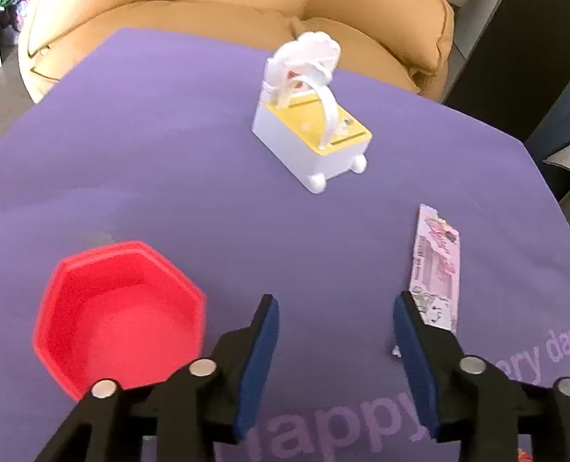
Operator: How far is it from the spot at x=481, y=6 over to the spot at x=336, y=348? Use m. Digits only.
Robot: 2.849
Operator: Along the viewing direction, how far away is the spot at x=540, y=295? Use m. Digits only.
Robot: 0.210
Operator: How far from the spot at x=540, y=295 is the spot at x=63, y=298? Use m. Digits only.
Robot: 0.308
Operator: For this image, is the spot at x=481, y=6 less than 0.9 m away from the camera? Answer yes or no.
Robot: No
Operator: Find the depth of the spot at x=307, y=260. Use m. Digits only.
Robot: 0.183
